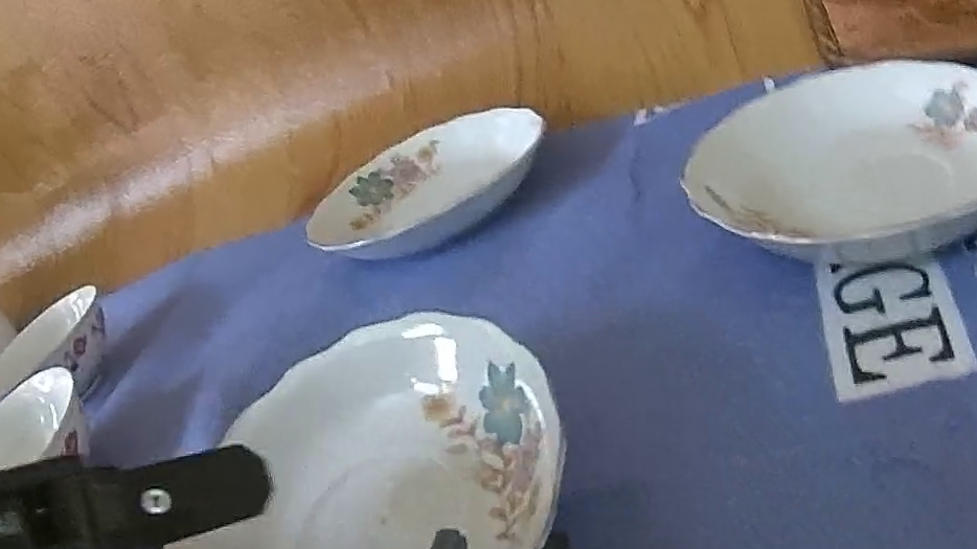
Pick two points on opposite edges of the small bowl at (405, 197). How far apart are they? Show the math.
Actual size ≈ 11.3 cm
Edge pixels: (318, 247), (544, 127)
Size in pixels = sqrt((544 - 318)^2 + (247 - 127)^2) = 256 px
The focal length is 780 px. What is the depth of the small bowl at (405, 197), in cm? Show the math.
Depth = focal length * actual size / size in pixels = 780 * 11.3 / 256 = 34.4 cm
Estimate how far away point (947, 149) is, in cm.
21.6
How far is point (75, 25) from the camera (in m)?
0.436
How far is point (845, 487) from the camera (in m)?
0.150
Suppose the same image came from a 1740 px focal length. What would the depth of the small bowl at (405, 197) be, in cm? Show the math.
Depth = focal length * actual size / size in pixels = 1740 * 11.3 / 256 = 76.8 cm
